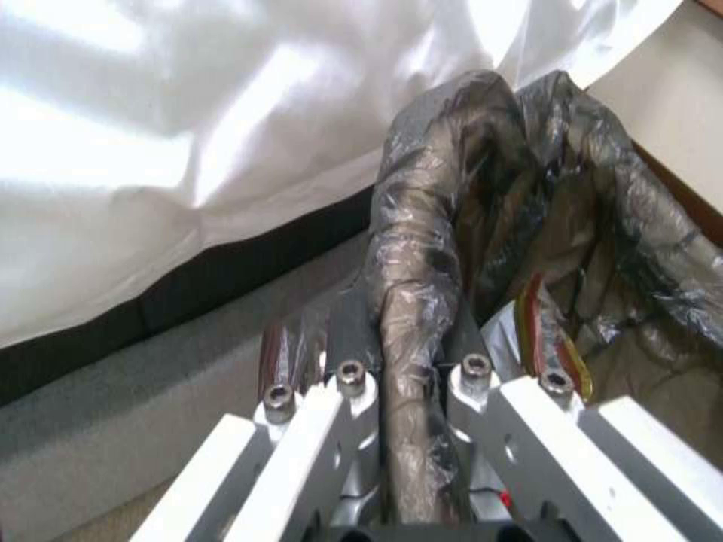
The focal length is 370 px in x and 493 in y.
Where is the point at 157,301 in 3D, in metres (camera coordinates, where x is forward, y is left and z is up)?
(0.378, 0.209, -0.021)

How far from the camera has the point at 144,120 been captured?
18.9 centimetres

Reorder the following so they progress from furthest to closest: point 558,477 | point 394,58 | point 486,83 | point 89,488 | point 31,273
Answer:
point 89,488 > point 394,58 > point 31,273 > point 486,83 > point 558,477

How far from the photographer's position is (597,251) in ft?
0.573

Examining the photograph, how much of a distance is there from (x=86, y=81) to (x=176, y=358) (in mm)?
286

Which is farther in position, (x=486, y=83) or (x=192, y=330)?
(x=192, y=330)

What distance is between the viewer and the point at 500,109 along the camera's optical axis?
154mm

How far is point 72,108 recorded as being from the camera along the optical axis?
17.0cm

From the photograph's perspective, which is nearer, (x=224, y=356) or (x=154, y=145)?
(x=154, y=145)

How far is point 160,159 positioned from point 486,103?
0.169m

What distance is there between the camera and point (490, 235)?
173 mm

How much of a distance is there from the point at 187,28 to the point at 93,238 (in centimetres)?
10.1

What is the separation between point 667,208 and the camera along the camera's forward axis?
15.2cm

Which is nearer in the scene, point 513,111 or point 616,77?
point 513,111

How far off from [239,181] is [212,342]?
0.757ft

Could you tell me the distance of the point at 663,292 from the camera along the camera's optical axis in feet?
0.527

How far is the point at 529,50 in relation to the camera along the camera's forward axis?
0.326 m

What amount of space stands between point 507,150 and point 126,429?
16.69 inches

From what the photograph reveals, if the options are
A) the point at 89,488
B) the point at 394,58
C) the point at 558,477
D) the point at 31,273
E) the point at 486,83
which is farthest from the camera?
the point at 89,488

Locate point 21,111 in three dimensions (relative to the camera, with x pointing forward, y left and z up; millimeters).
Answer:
(161, 149, 53)

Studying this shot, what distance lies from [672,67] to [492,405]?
0.690 metres

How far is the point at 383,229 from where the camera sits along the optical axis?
13.2 cm

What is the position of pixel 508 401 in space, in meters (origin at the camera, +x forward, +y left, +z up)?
(0.084, -0.033, -0.022)
